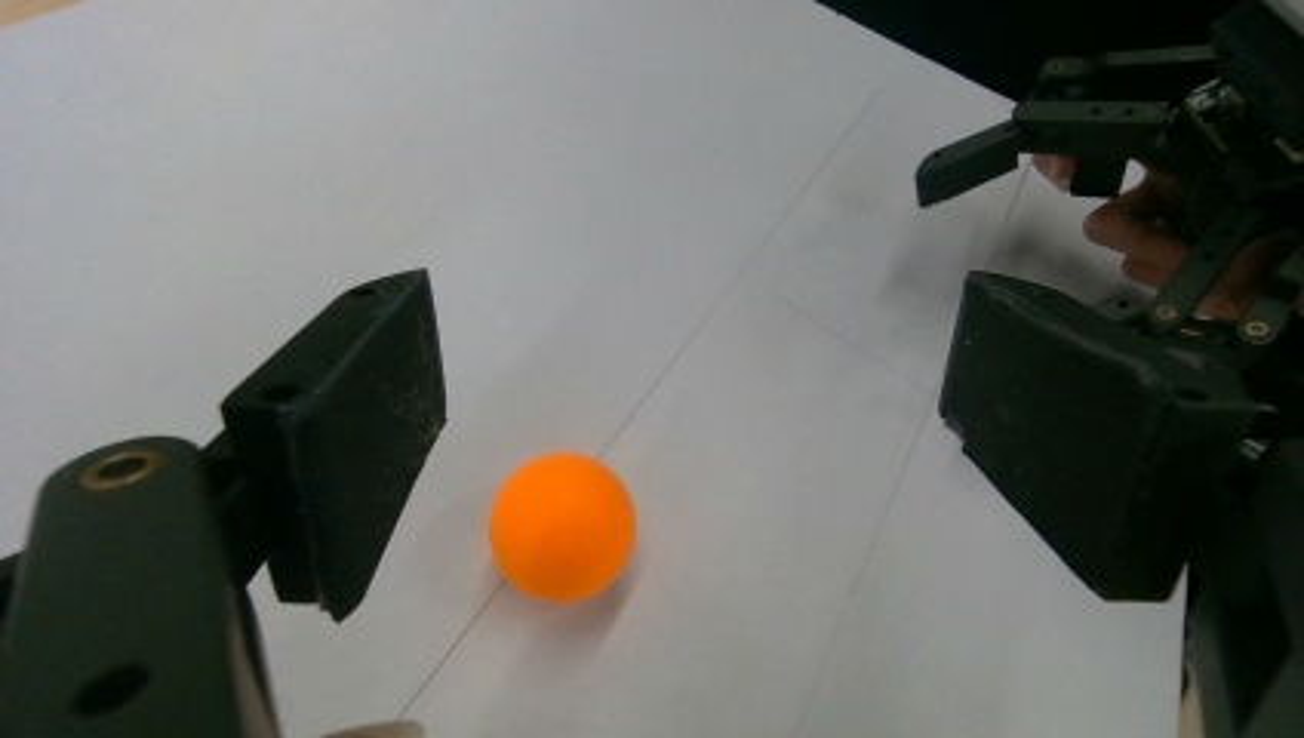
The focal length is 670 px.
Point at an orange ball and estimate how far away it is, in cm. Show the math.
Position in the image: (564, 527)
Opposite edges: (564, 453), (564, 604)
Apparent size = 604 - 453 = 151 px
Real size ≈ 3.9 cm
Depth = focal length * real size / apparent size = 670 * 3.9 / 151 = 17.3 cm
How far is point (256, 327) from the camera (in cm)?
22.0
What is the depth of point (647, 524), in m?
0.211
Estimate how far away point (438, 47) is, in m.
0.325
